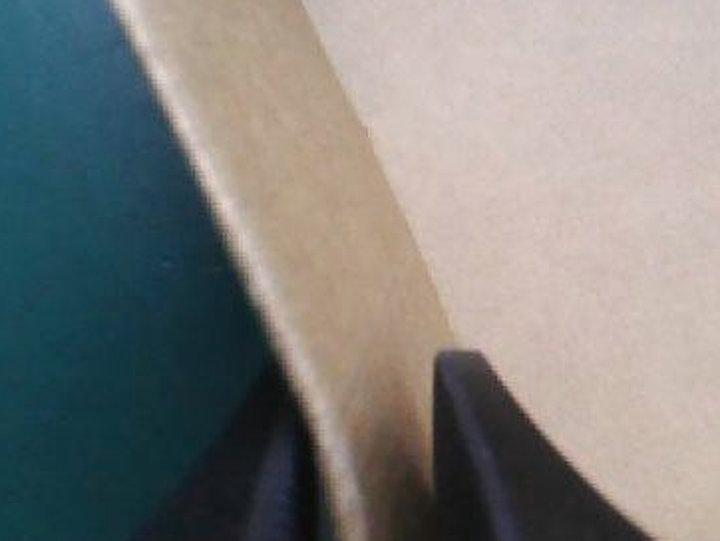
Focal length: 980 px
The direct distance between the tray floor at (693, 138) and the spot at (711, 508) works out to 73mm.
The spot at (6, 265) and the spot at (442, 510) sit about 113mm from each other.
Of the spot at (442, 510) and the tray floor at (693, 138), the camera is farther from the tray floor at (693, 138).
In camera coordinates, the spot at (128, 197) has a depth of 190mm.
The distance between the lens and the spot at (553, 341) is 192mm.
